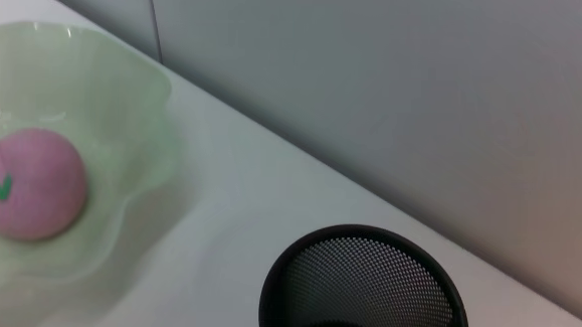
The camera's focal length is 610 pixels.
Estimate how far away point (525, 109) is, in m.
0.300
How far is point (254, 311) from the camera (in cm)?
35.3
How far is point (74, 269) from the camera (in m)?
0.369
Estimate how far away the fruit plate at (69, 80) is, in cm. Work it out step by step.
Actual size ≈ 17.8 cm
Edge pixels: (58, 24), (58, 282)
Size in the image = 282 - 24 = 258 px
Distance = focal length · actual size / size in the image = 610 · 17.8 / 258 = 42.1 cm
